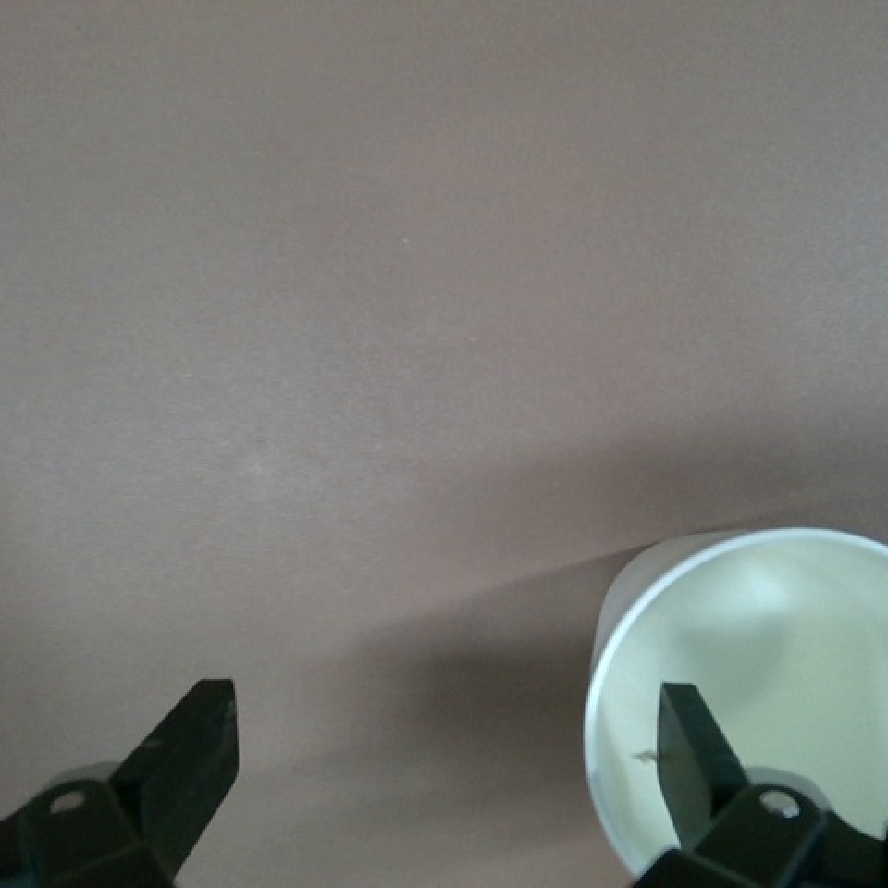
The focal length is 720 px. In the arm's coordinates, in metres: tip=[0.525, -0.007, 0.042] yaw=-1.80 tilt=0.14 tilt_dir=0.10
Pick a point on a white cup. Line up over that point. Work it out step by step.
White cup: pixel (846, 670)
Spot straight below the gripper: (465, 669)
Gap right in the image ≈ 0.102 m
Gap up in the image ≈ 0.004 m
Image right, in the arm's axes = (cos(yaw), sin(yaw)) = (cos(-1.80), sin(-1.80)) = (-0.227, -0.974)
Image up, in the arm's axes = (-sin(yaw), cos(yaw)) = (0.974, -0.227)
Move = gap right × image right + gap up × image up = 0.102 × (-0.227, -0.974) + 0.004 × (0.974, -0.227) = (-0.019, -0.100) m
Goal = tip + move = (0.525, -0.007) + (-0.019, -0.100) = (0.506, -0.107) m
Distance to move = √((-0.019)² + (-0.100)²) = 0.102 m
Lined up before moving (within 0.02 m)? 0.102 ≥ 0.02, so no
